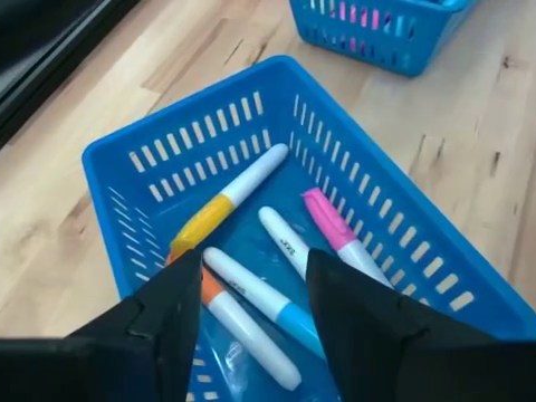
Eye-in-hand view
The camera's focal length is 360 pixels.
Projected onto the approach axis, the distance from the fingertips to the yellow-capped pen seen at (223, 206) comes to 8.0 centimetres.
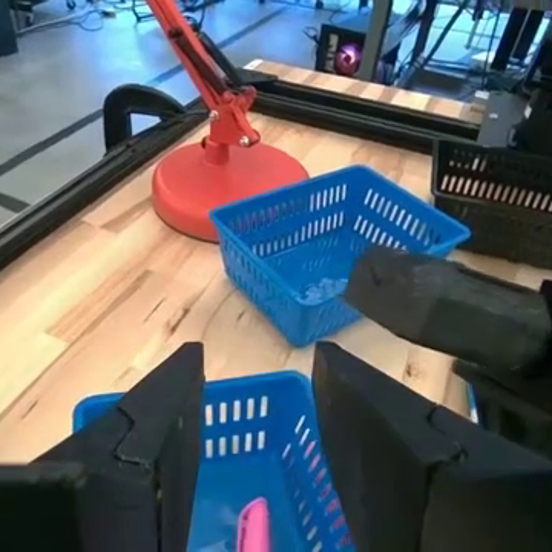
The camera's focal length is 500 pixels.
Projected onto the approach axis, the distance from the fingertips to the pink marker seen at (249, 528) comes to 8.2 centimetres.
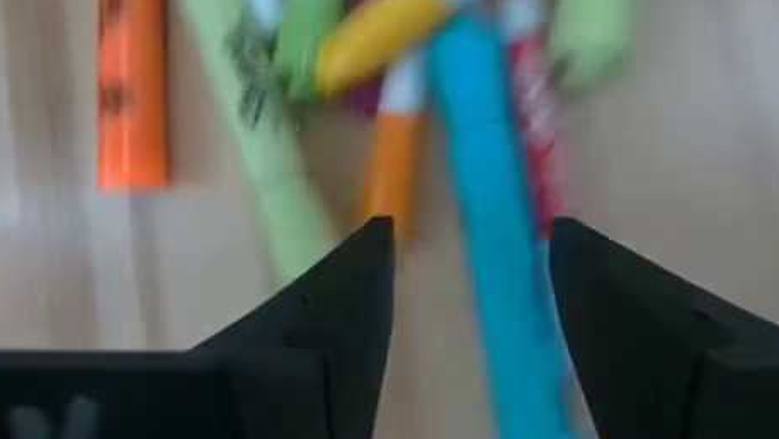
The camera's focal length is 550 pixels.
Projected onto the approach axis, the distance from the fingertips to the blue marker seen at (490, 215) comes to 2.0 centimetres.
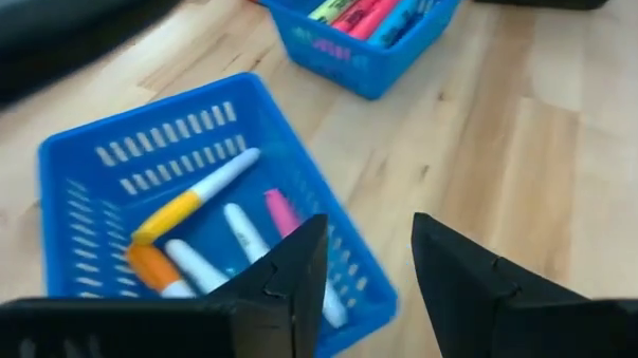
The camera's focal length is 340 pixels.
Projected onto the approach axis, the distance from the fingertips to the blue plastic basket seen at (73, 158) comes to 6.5 centimetres.
